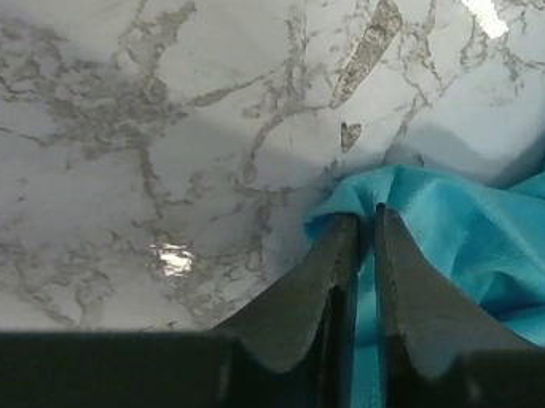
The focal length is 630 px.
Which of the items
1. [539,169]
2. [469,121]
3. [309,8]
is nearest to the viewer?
[309,8]

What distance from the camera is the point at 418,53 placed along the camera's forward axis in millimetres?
135

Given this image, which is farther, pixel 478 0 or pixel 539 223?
pixel 539 223

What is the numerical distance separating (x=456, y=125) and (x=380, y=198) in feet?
0.094

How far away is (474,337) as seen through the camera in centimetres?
3.3

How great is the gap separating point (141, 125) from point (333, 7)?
1.67 inches

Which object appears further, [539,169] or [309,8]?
[539,169]

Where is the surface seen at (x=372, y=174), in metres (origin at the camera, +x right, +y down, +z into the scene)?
(0.024, -0.007, 0.150)

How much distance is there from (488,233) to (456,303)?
0.092m

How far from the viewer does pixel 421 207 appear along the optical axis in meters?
0.160

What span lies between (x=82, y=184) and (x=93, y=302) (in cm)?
3.4

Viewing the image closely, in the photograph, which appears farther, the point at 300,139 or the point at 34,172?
the point at 300,139

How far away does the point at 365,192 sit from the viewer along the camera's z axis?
15.1 centimetres

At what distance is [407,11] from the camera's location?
0.411 feet

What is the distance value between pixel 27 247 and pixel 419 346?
8.5cm

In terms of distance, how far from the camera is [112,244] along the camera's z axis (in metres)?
0.136

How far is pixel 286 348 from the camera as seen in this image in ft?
0.240

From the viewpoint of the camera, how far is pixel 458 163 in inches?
6.61

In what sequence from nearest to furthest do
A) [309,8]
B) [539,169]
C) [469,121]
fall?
[309,8], [469,121], [539,169]

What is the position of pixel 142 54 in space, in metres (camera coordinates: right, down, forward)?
(-0.022, -0.026, 0.109)

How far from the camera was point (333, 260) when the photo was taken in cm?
10.8

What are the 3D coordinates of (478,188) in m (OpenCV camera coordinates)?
(0.056, -0.004, 0.164)

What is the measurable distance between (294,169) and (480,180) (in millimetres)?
67
